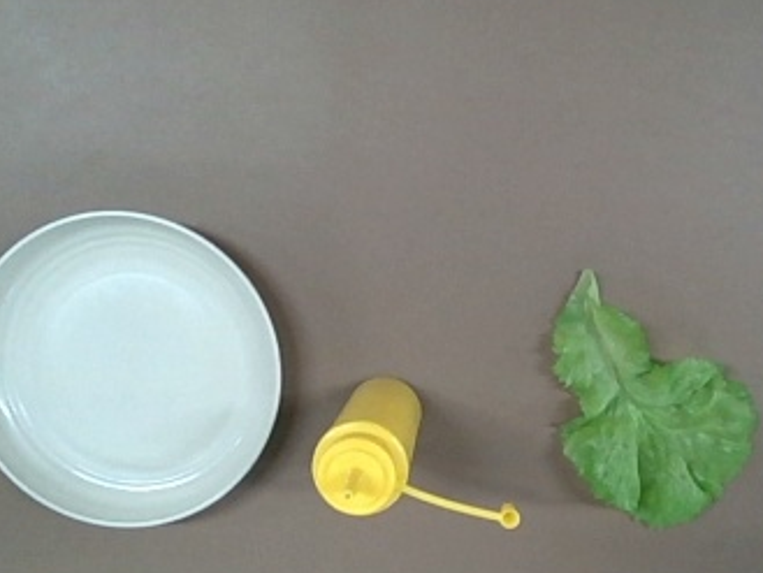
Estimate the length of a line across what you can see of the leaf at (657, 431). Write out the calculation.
True size ≈ 13.7 cm
Opposite edges: (556, 355), (727, 483)
Size in the image = √((727 - 556)² + (483 - 355)²) = 214 px
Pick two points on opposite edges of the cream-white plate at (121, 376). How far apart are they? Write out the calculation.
True size ≈ 19.8 cm
Opposite edges: (120, 212), (120, 525)
Size in the image = 525 - 212 = 313 px
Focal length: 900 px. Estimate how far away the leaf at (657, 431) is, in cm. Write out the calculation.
Distance from the camera = focal length · true size / size in the image = 900 · 13.7 / 214 = 57.6 cm
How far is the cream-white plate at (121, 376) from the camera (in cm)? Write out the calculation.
Distance from the camera = focal length · true size / size in the image = 900 · 19.8 / 313 = 56.9 cm
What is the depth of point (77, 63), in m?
0.556
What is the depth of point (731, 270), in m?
0.574
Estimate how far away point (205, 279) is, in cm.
56.4
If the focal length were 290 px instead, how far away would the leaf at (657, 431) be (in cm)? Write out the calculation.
Distance from the camera = focal length · true size / size in the image = 290 · 13.7 / 214 = 18.6 cm
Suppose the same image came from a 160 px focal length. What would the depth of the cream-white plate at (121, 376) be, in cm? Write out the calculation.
Distance from the camera = focal length · true size / size in the image = 160 · 19.8 / 313 = 10.1 cm
